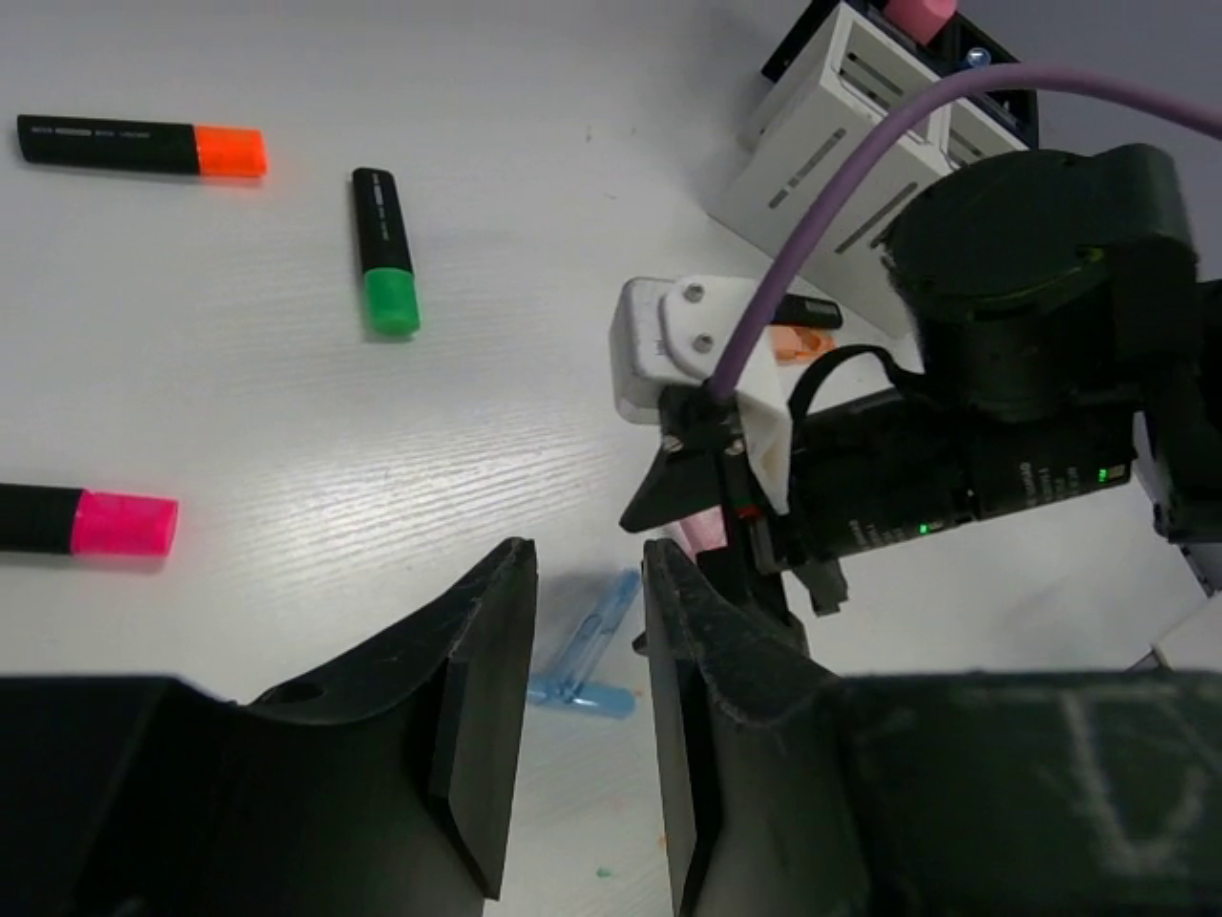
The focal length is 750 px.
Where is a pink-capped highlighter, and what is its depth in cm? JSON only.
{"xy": [44, 520], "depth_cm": 28.6}
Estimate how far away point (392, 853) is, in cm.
6.3
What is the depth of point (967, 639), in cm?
50.9
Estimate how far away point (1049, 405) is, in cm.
21.7
